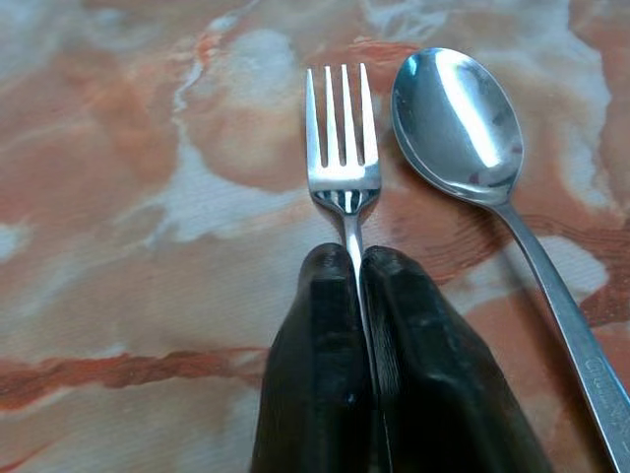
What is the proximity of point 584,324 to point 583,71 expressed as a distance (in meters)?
0.116

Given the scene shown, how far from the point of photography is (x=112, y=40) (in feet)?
0.613

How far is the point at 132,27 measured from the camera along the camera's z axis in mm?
193

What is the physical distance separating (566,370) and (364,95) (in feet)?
0.358

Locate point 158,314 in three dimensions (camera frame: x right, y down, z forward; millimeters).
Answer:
(-43, 21, 106)

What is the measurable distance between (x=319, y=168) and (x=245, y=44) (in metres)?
0.088

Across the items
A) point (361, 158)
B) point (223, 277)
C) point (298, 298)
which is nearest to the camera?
point (298, 298)

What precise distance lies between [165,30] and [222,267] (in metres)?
0.140

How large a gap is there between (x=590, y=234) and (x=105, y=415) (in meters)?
0.137

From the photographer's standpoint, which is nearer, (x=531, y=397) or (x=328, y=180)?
(x=531, y=397)

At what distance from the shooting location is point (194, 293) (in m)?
0.109

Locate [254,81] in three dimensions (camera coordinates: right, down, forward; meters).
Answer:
(-0.026, -0.063, 0.162)

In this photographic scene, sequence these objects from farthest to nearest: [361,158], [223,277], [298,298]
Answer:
[361,158], [223,277], [298,298]

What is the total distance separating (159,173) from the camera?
0.443 ft

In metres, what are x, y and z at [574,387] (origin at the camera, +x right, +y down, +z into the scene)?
(0.059, 0.035, 0.092)

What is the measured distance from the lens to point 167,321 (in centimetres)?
10.5

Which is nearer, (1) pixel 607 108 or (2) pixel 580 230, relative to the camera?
(2) pixel 580 230

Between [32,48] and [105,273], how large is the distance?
0.143 meters

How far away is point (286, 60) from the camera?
0.556 ft

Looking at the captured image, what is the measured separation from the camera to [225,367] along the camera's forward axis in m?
0.098

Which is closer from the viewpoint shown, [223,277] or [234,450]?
[234,450]

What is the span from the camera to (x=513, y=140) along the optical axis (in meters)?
0.123

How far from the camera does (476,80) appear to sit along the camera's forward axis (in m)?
0.129
